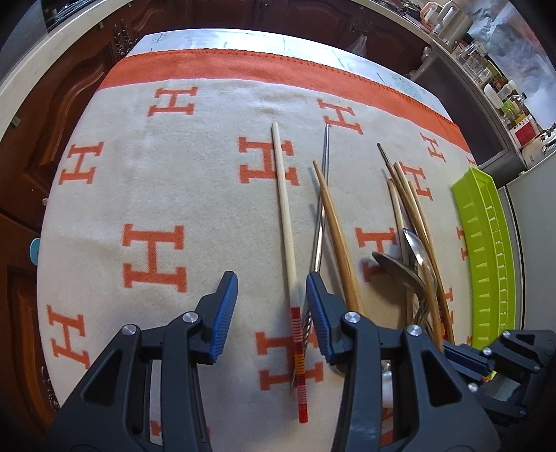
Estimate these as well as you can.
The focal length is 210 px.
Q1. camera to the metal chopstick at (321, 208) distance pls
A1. Roughly 16.2 cm

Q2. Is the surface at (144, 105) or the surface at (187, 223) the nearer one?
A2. The surface at (187, 223)

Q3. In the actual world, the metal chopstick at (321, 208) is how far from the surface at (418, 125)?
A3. Roughly 25.0 cm

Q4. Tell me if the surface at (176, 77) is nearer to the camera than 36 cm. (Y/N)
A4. Y

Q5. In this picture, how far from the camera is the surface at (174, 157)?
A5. Roughly 15.1 cm

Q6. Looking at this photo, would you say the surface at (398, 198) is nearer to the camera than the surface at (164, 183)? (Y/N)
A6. N

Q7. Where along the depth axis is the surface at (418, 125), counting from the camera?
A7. Roughly 25.2 cm

